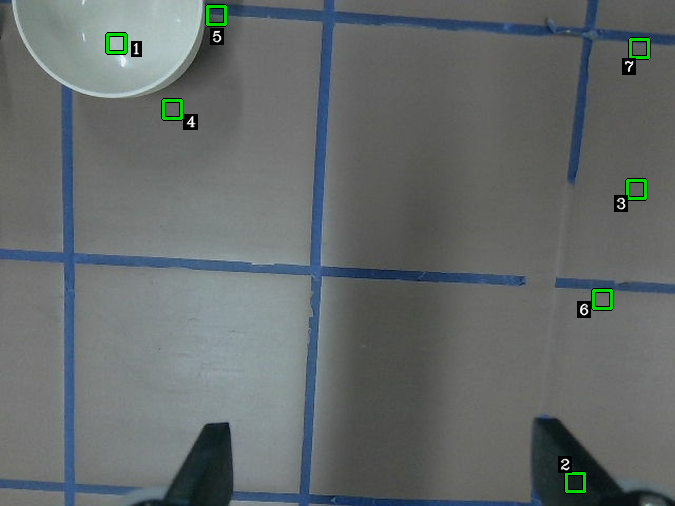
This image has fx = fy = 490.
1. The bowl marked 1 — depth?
44.9 cm
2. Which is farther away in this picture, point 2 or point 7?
point 7
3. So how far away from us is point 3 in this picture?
47.7 cm
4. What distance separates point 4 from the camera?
46.3 cm
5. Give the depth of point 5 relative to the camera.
45.4 cm
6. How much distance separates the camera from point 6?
48.8 cm
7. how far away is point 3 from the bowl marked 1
51.3 cm
